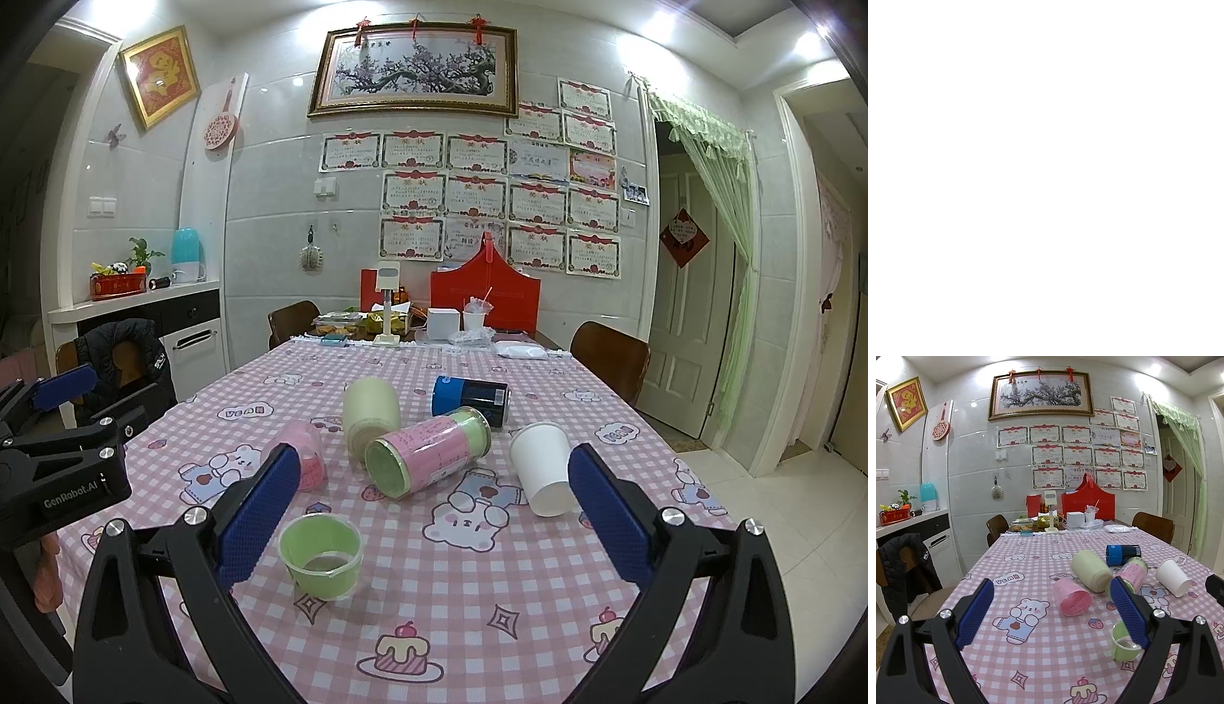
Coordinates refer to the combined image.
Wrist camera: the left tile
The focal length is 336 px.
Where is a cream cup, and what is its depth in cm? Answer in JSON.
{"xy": [373, 412], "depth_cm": 37.8}
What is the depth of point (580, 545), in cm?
25.4
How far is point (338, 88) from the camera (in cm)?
117.4
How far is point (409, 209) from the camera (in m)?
1.342
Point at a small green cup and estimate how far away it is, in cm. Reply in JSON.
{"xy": [321, 555], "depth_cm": 23.6}
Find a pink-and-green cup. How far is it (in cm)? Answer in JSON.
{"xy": [429, 458], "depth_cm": 31.9}
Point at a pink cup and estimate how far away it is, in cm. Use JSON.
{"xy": [307, 451], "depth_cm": 31.1}
